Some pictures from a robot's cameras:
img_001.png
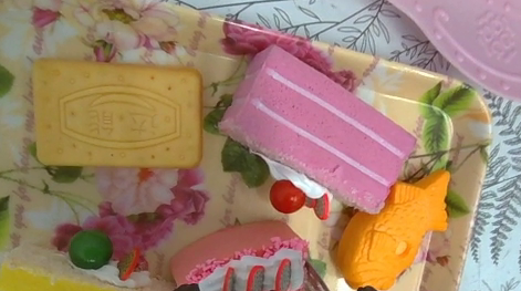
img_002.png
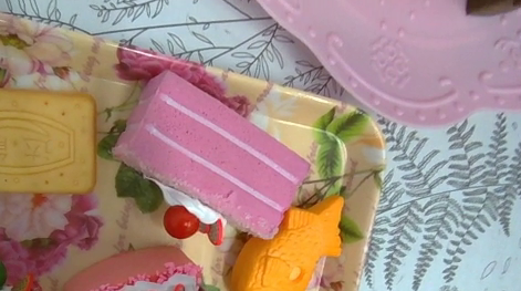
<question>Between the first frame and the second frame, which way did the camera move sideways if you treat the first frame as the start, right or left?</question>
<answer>right</answer>
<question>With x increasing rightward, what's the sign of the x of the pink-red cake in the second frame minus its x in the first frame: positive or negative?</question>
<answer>negative</answer>
